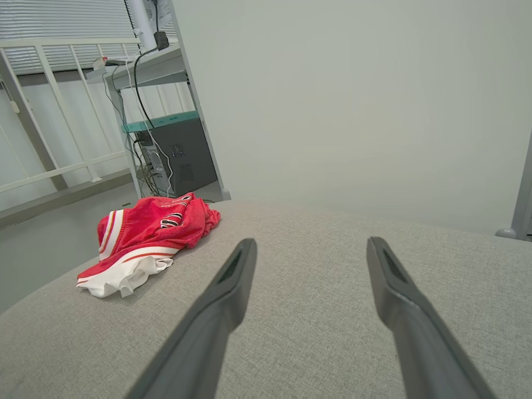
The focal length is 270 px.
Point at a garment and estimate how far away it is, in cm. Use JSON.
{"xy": [144, 238], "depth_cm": 38.0}
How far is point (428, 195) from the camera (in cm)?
64.4
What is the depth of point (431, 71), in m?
0.54
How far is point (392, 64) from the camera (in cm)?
58.1
